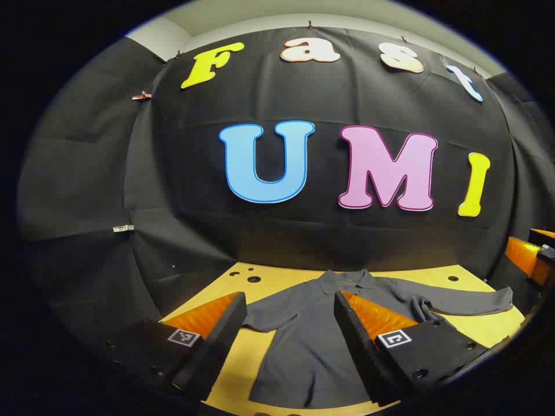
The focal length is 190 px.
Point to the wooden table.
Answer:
[488, 326]

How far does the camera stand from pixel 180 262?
0.74 m

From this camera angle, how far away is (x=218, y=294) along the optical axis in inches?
20.69

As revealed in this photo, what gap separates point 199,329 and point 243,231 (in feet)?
2.11

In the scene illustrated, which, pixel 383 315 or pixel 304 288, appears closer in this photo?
pixel 383 315

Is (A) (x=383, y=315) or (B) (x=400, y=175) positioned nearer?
(A) (x=383, y=315)

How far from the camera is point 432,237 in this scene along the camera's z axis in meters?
0.53

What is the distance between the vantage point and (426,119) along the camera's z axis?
417 mm

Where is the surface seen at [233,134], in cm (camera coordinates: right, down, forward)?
(-16.1, -29.8, 60.8)

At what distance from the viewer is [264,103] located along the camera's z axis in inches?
22.06

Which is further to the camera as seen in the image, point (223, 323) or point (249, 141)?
point (249, 141)

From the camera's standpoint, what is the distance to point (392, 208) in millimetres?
547

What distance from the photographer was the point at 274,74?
522mm

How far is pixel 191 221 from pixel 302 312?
612 millimetres

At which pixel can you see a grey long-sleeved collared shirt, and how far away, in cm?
(303, 346), 29.4 cm

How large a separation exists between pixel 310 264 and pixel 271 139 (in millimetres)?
560

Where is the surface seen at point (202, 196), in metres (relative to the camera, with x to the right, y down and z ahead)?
(-0.308, -0.053, 0.710)

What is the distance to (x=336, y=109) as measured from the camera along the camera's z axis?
1.684 feet

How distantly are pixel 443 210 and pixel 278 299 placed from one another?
2.279 ft
